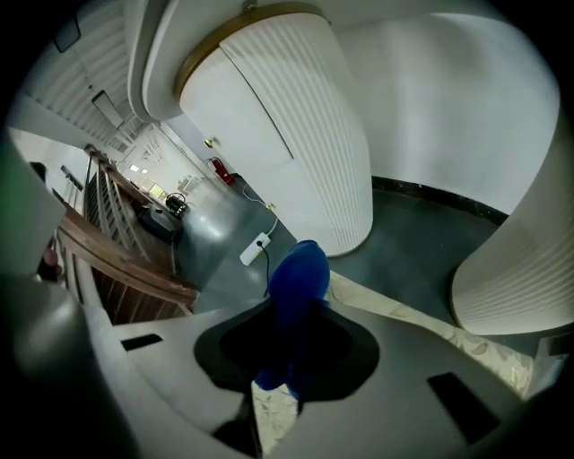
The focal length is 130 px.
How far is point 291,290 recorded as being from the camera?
0.312ft

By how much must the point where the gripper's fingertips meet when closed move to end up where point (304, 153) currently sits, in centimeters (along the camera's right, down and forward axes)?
(3.5, -19.4, 12.6)

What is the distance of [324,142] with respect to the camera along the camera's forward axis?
0.729ft

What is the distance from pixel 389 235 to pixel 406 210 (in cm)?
17.3

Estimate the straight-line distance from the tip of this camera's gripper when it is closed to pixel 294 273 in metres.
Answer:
0.024

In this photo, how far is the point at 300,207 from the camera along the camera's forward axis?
1.178 ft

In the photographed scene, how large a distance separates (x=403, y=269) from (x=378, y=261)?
10.4cm

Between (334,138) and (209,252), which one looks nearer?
(334,138)

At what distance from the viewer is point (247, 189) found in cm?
143.7

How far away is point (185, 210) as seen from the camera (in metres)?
2.476

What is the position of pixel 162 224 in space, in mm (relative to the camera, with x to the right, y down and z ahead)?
(-1866, -76, 1568)

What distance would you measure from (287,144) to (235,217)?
1129 millimetres

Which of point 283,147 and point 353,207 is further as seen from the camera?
point 353,207

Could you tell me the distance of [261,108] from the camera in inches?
6.48

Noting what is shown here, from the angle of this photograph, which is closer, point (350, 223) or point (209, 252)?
point (350, 223)

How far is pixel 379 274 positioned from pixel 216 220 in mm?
1513

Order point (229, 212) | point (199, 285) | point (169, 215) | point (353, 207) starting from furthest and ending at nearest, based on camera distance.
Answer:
point (169, 215) → point (229, 212) → point (199, 285) → point (353, 207)

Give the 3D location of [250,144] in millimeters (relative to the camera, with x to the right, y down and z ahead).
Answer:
(-72, -158, 223)

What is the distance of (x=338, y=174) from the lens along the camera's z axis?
0.928 feet

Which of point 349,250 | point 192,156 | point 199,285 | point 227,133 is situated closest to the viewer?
point 227,133

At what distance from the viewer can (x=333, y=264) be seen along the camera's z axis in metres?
0.589

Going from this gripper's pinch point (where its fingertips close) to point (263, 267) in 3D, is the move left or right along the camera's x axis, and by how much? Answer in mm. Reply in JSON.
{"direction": "left", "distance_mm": 148}

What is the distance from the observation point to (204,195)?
2185 mm

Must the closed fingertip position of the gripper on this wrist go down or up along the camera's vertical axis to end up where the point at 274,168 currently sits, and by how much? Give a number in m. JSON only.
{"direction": "up", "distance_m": 0.179}

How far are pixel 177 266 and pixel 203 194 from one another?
5.088ft

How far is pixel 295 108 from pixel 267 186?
0.617ft

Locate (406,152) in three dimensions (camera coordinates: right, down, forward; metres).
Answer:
(0.483, -0.318, 0.411)
